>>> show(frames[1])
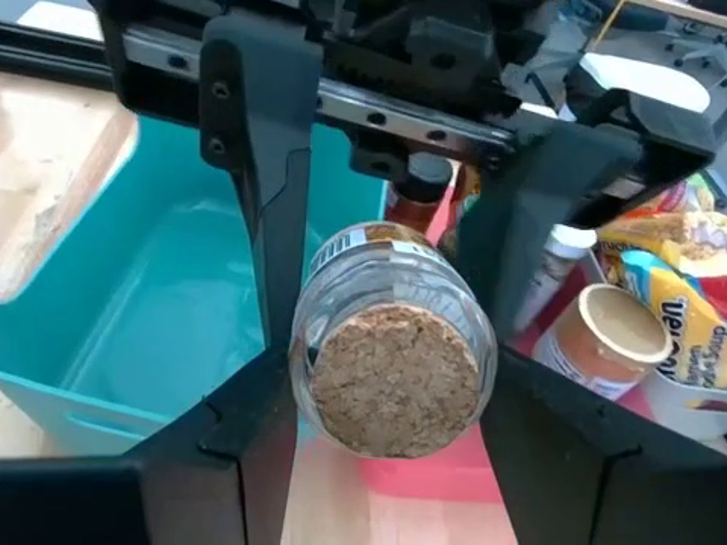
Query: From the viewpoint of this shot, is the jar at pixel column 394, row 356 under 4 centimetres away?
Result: Nope
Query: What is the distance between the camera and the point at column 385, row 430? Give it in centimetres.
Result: 8.9 centimetres
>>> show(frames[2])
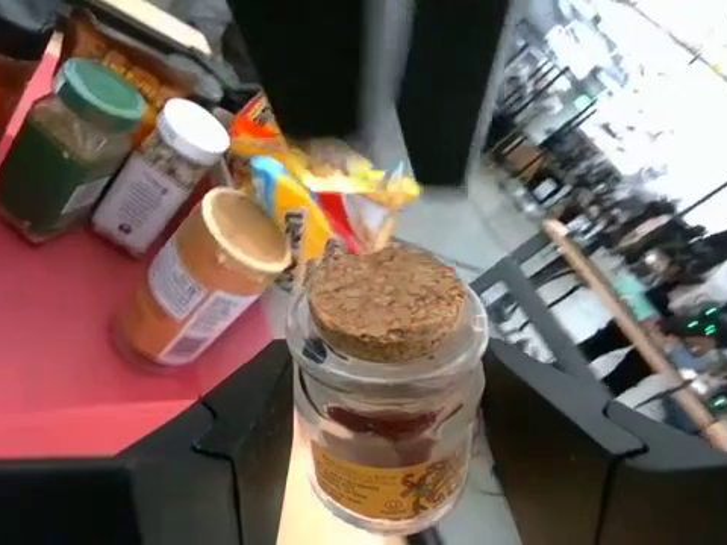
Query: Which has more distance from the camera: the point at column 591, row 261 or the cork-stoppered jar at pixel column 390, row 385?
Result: The point at column 591, row 261
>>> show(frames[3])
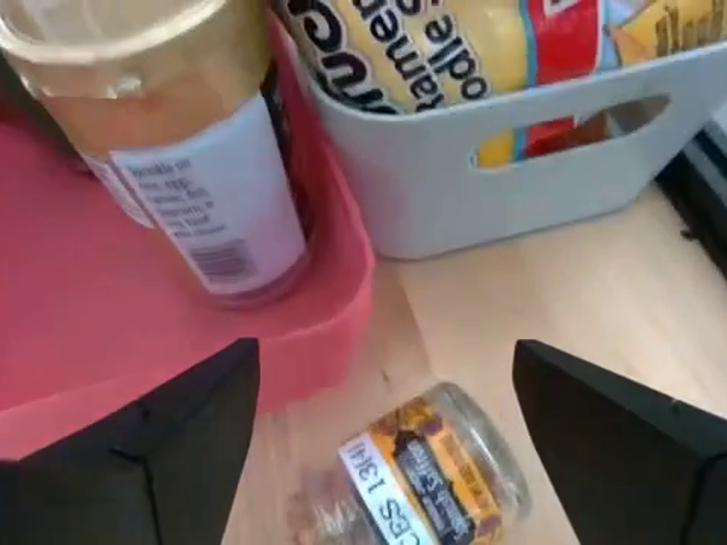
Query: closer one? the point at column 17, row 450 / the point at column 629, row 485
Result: The point at column 629, row 485
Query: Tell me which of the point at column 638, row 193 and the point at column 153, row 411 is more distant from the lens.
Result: The point at column 638, row 193
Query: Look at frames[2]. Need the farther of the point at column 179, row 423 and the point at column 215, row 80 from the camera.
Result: The point at column 215, row 80
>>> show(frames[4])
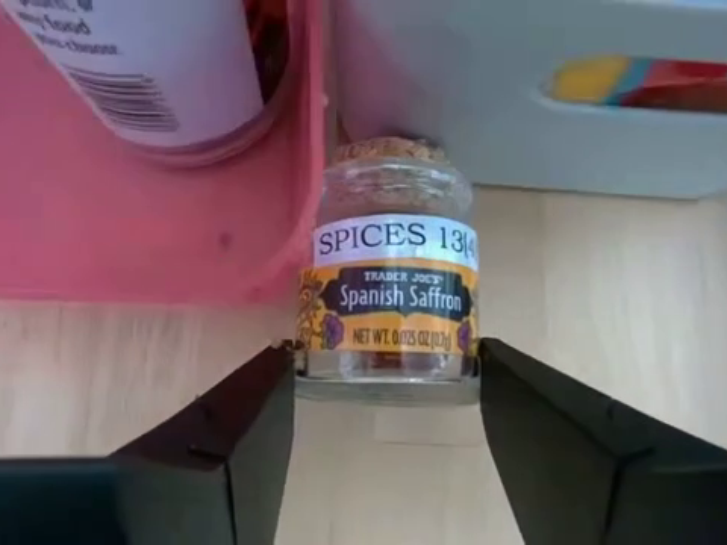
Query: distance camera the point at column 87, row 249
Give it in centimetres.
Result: 12.1 centimetres
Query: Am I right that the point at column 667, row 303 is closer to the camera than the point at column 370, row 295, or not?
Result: Nope
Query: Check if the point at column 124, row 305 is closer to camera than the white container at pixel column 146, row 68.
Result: Nope
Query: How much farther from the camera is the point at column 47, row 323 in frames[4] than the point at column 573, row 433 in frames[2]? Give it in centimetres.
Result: 4.8 centimetres
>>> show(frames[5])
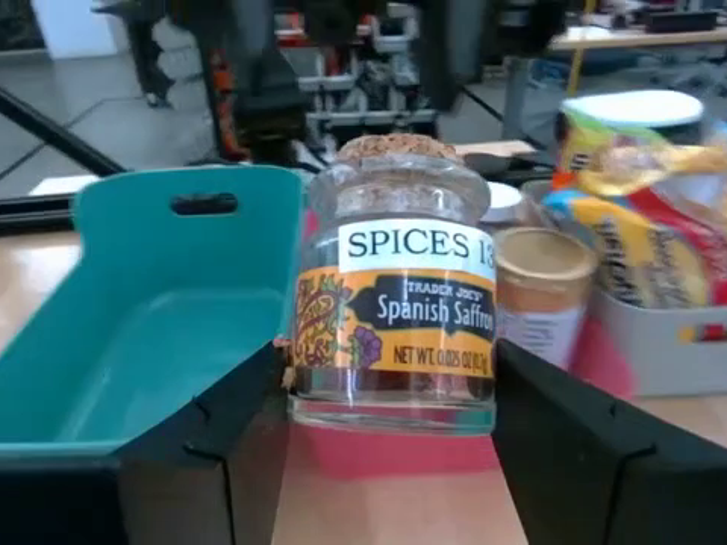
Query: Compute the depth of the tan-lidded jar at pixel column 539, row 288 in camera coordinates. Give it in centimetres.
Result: 27.7 centimetres
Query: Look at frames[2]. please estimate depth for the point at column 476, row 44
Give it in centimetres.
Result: 11.8 centimetres
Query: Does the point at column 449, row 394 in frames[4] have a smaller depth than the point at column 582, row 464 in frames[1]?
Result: Nope
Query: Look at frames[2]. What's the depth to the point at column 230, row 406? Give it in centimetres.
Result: 7.1 centimetres
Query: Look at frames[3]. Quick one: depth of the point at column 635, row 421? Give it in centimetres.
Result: 7.0 centimetres
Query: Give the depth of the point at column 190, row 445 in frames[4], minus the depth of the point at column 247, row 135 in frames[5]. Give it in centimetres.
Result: -49.1 centimetres
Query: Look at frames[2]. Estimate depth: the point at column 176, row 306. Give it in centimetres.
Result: 27.2 centimetres
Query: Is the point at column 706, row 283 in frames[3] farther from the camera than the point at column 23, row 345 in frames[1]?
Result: Nope
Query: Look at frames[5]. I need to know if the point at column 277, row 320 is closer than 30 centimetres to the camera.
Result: Nope
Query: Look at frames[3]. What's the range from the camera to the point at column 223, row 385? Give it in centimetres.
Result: 8.2 centimetres
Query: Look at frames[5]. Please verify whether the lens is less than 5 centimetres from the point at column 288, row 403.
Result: Nope
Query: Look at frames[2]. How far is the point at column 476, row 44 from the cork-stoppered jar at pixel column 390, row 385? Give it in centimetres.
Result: 8.5 centimetres
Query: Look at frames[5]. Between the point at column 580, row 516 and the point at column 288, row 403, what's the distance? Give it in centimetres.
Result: 5.0 centimetres
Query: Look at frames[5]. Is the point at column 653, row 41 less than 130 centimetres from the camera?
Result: Nope
